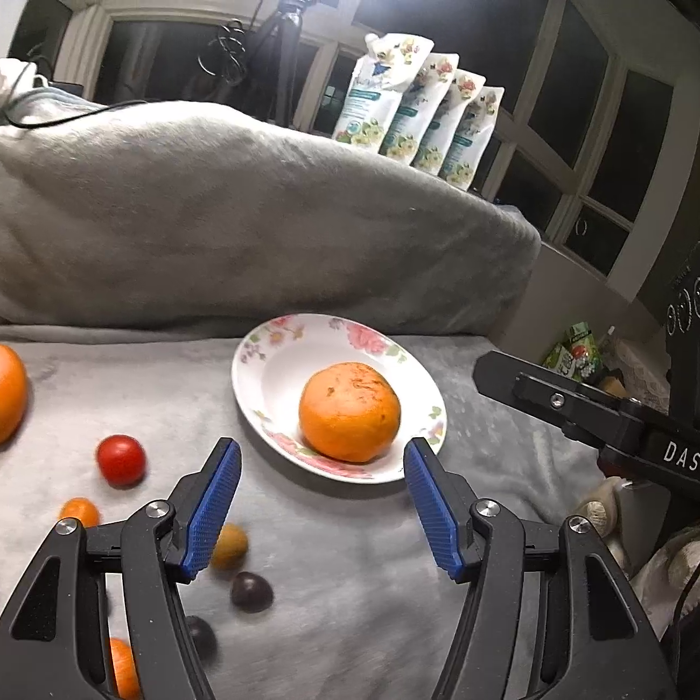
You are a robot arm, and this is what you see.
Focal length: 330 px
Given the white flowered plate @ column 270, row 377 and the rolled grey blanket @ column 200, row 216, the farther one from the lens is the white flowered plate.
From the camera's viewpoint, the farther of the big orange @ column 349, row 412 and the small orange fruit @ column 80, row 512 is the big orange.
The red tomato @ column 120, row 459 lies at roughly 0.160 m from the camera.
